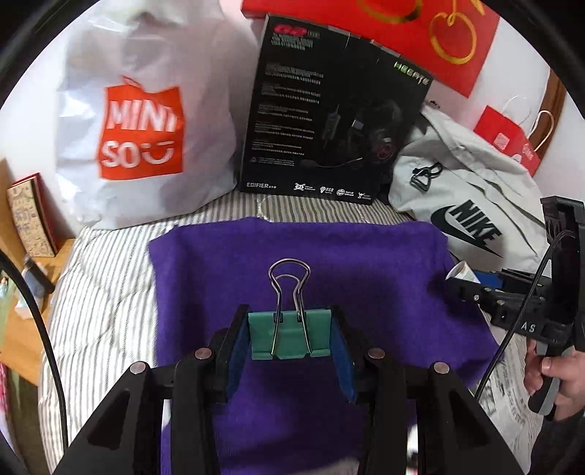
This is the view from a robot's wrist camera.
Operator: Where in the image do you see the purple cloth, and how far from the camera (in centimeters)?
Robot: <329, 263>, 24 cm
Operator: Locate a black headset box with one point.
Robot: <329, 109>
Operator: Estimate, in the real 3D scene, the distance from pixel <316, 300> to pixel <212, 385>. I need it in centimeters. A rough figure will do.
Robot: 16 cm
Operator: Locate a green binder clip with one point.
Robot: <290, 337>
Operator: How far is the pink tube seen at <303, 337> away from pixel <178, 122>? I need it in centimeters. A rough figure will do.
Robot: Pink tube not found
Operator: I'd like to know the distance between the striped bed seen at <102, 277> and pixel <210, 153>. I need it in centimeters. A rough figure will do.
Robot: 18 cm
